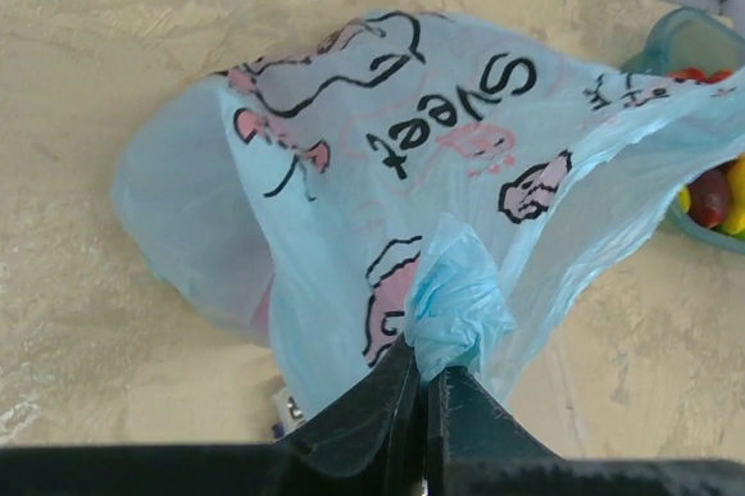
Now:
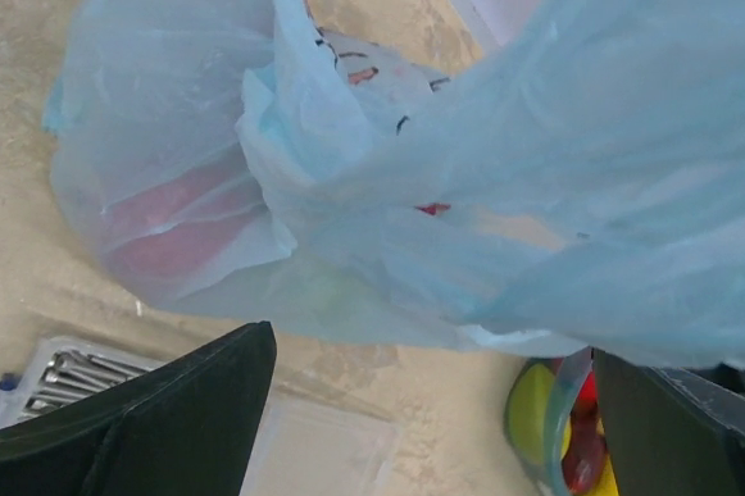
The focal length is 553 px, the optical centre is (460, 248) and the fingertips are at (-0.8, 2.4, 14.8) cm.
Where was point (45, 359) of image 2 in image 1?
[285, 404]
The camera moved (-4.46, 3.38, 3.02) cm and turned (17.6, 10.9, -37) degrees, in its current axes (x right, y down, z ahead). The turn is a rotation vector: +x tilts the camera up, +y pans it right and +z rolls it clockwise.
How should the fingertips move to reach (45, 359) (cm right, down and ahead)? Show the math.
Match in image 1: (285, 404)
Lens distortion: small
Corrected for the turn = (285, 404) rotated by (-17.6, -10.9, 37) degrees = (4, 410)
Parallax in y = 410 - 359 = 51 px
Pixels from centre = 410 - 248 = 162 px
Depth = (focal length · move down - pixels from centre · move ahead) / parallax = (553 · 3.38 - 162 · 3.02) / 51 = (1869.14 - 489.24) / 51 = 1379.9 / 51 = 27.1 cm
Right of the camera ≈ -20.6 cm
Down from the camera ≈ 5.5 cm
Offset = (right, down, depth) - fingertips = (-20.6, 5.5, 27.1) - (-0.8, 2.4, 14.8) = (-19.8, 3.1, 12.3) cm
Between the fingers? no
